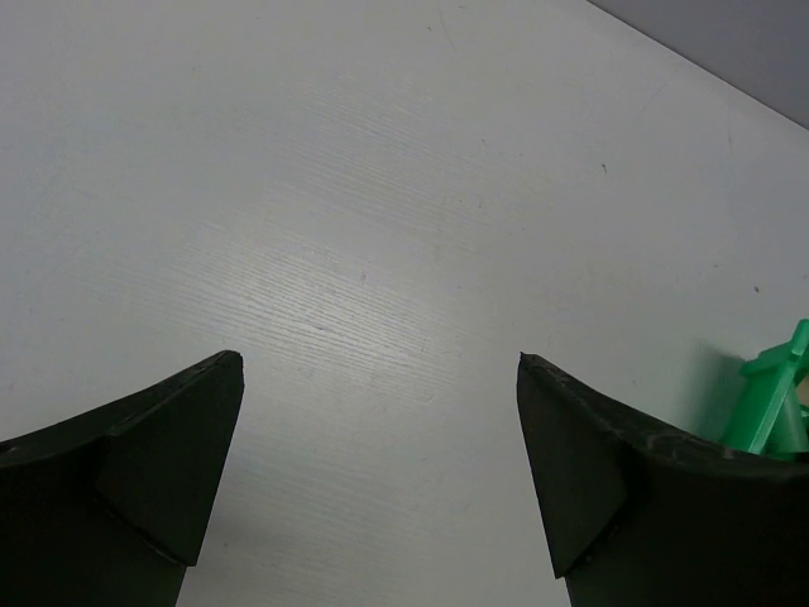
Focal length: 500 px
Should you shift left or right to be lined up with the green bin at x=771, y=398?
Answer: Right.
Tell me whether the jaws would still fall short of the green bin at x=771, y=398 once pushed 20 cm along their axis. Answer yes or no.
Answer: No.
